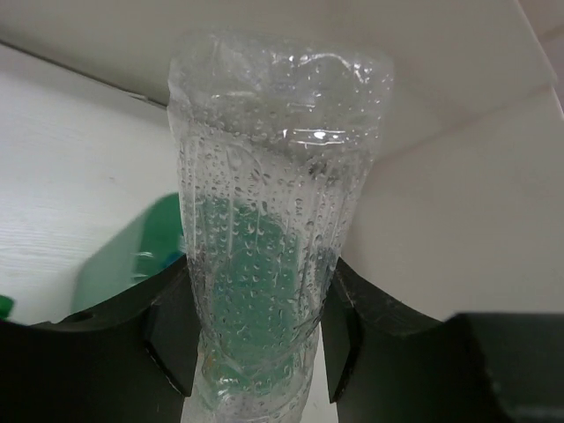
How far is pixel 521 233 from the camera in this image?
2.229ft

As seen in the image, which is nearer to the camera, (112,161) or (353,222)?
(112,161)

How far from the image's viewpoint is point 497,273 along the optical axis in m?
0.70

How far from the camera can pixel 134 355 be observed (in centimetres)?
7.0

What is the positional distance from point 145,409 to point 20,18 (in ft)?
1.95

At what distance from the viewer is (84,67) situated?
1.844 ft

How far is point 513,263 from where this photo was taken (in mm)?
680

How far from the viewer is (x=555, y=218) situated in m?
0.64

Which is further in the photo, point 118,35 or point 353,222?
point 353,222

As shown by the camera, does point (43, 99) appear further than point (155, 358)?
Yes

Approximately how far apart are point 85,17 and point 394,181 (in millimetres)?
750

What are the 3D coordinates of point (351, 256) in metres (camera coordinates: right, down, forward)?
(0.213, 0.118, 0.974)

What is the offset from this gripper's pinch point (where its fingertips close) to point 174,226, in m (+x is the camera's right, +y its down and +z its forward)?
(-0.117, -0.002, 0.272)

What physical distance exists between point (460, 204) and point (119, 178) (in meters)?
0.71

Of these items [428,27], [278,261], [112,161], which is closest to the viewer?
[278,261]

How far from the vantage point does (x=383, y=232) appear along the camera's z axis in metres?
0.91

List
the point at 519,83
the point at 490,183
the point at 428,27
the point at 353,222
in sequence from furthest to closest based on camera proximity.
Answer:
the point at 353,222, the point at 490,183, the point at 519,83, the point at 428,27

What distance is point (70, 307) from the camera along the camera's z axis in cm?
47.5

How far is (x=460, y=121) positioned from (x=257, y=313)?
834mm

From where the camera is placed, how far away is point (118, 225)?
1.805ft

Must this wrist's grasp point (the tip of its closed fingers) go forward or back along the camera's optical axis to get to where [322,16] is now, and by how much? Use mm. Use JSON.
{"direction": "forward", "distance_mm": 339}

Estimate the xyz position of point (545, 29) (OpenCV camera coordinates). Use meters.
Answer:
(0.465, -0.319, 0.590)

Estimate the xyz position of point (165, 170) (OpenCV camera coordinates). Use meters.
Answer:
(-0.202, -0.082, 0.635)

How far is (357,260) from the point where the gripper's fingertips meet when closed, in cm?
84.7

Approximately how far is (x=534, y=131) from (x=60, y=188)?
87.2 centimetres

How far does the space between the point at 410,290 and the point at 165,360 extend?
0.83 meters

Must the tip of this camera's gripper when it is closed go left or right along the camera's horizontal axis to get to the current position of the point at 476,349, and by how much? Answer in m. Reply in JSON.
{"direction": "right", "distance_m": 0.026}
